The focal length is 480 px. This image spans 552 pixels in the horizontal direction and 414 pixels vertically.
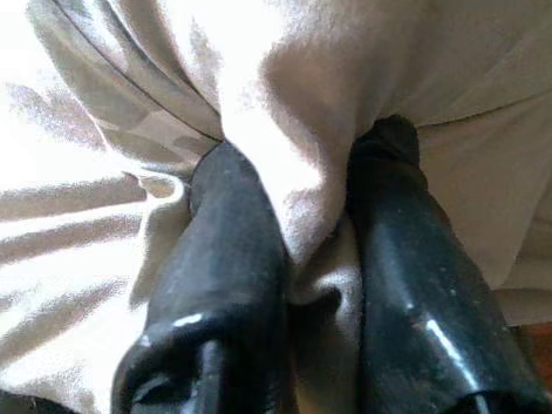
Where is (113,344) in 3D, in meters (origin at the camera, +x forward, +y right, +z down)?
(0.096, -0.033, 0.028)

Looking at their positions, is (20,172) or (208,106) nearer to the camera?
(208,106)

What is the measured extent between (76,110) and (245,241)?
6.3 cm

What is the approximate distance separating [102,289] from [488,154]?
0.090 m

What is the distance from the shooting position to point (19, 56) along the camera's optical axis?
0.330 feet

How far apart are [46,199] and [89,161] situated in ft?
0.052

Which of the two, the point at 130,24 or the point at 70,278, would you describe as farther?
the point at 70,278

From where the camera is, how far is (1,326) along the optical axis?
0.113 m

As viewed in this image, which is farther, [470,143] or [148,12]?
[470,143]

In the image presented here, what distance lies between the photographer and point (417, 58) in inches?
2.68

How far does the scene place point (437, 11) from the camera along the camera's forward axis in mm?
63

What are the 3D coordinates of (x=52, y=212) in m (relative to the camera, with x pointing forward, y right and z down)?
(0.108, -0.051, 0.001)

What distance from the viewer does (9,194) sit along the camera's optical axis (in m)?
0.110

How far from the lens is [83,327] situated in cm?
10.3

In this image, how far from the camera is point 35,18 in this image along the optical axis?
92mm

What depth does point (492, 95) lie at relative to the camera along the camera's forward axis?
8.4 cm

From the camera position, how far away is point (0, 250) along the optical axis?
11.3 centimetres

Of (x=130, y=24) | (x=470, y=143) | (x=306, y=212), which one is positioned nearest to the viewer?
(x=306, y=212)

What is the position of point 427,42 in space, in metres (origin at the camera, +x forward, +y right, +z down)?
(0.067, 0.022, -0.024)

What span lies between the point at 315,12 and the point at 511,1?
1.32 inches

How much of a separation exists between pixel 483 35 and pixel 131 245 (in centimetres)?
7.6

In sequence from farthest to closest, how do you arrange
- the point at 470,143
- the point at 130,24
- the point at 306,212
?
the point at 470,143 > the point at 130,24 > the point at 306,212

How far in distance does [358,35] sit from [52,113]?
7.3 cm
